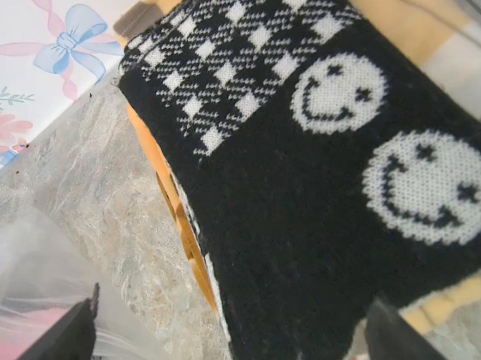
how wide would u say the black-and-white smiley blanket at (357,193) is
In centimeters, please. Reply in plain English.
Something like 20.3 cm.
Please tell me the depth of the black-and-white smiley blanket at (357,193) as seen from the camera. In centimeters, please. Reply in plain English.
Maybe 19.1 cm.
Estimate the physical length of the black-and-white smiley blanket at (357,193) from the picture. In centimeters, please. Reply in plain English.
I'd say 32.4 cm.
